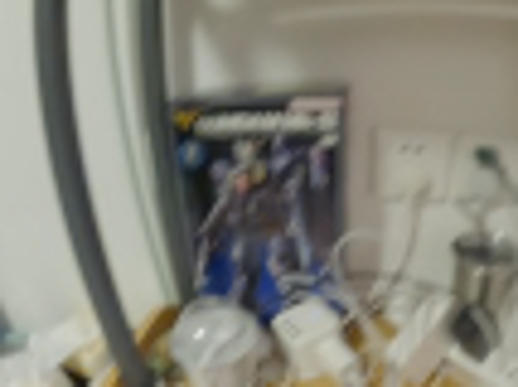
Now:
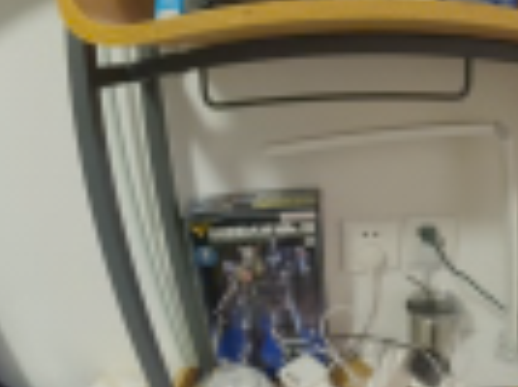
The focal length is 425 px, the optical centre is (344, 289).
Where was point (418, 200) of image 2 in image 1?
[479, 114]
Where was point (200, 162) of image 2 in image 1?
[203, 47]
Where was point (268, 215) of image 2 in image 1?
[276, 102]
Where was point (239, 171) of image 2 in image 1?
[250, 60]
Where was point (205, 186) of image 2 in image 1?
[206, 77]
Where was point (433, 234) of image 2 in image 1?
[494, 157]
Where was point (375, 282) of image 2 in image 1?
[413, 213]
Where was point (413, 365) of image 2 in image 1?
[455, 327]
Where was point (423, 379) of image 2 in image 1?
[466, 348]
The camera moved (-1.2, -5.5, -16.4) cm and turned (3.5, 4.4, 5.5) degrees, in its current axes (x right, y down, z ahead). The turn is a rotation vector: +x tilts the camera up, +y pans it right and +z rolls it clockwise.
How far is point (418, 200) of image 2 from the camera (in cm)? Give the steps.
Same point in image 1: (479, 114)
Lens distortion: too large to triangulate
Estimated depth ≈ 63.2 cm
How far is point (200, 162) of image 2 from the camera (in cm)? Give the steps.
Same point in image 1: (203, 47)
Lens distortion: too large to triangulate
Estimated depth ≈ 59.4 cm
